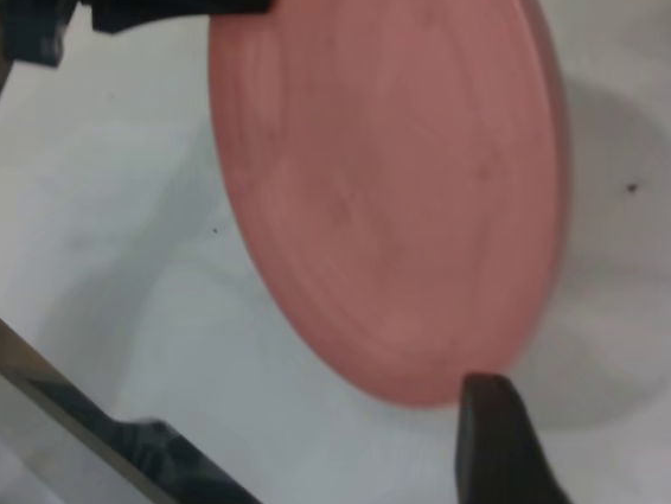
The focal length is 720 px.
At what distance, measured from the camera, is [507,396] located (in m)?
0.114

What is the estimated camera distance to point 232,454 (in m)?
0.460

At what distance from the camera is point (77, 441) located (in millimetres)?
1242

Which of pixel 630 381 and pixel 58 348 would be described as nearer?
pixel 630 381

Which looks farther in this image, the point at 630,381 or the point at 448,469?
the point at 448,469

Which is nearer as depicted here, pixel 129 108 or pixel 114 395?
pixel 114 395

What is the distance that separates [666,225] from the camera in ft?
1.122

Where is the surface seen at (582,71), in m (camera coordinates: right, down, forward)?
(0.131, -0.096, 0.388)

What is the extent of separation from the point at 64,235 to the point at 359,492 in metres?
0.386

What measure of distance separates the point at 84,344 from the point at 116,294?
0.050 meters

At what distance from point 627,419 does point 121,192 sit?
44.0cm

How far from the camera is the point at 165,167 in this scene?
58.4 cm

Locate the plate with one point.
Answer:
(402, 170)

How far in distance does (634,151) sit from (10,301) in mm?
556

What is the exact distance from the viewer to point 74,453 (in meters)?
1.219

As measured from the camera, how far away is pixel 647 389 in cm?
32.7

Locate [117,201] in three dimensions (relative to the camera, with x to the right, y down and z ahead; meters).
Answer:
(-0.186, -0.044, 0.612)

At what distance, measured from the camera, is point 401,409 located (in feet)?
1.301
